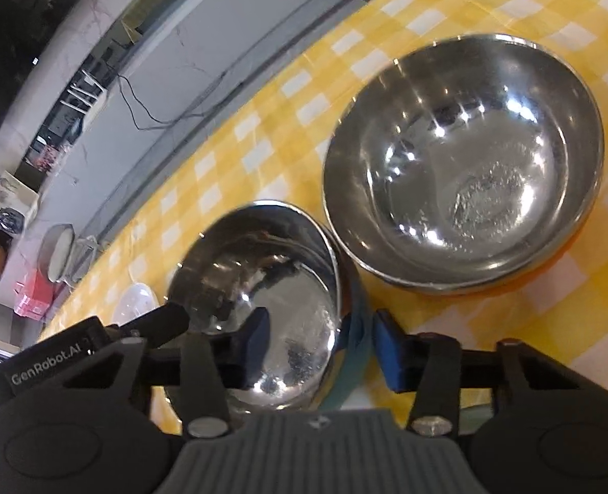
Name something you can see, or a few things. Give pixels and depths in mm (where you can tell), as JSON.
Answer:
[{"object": "blue-based bowl", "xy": [271, 291]}, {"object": "orange-based bowl", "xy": [465, 158], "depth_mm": 169}]

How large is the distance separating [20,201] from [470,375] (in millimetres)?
2385

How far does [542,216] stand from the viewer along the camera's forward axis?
0.131 meters

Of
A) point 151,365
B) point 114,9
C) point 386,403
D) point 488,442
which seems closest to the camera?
point 488,442

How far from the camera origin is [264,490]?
0.145 ft

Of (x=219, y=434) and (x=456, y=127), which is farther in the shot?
(x=456, y=127)

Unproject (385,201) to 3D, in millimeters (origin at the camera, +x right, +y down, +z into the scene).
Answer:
(38, -22, 178)

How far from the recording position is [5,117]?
137.7cm

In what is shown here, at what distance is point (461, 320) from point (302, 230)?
0.312 ft

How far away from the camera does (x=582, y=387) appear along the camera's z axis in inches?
2.36

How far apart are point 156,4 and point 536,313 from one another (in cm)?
180.5

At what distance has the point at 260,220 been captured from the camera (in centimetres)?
18.8

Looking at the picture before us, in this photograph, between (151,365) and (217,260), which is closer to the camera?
(151,365)

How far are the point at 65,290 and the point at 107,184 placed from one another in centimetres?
64.5

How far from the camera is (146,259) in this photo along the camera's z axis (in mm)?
411

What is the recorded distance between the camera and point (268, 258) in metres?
0.203

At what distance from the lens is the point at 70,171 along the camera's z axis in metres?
1.567

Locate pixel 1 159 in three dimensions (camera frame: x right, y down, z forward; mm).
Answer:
(-1709, -457, 1601)
